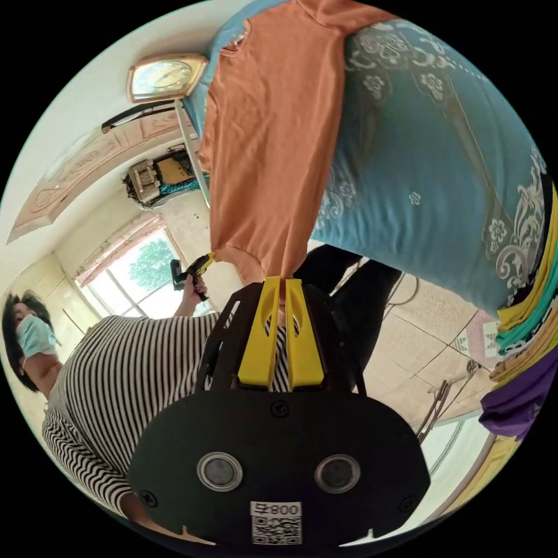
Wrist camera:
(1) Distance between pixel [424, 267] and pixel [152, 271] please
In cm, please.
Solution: Estimated: 395.6 centimeters.
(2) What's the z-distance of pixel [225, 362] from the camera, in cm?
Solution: The camera is 6.3 centimeters from pixel [225, 362].
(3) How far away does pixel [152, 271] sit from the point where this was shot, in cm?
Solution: That's 279.9 centimeters.
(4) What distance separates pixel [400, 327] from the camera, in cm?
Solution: The camera is 107.4 centimeters from pixel [400, 327].
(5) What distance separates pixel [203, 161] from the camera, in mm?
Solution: Depth: 690 millimeters.
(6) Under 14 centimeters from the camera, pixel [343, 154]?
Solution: no
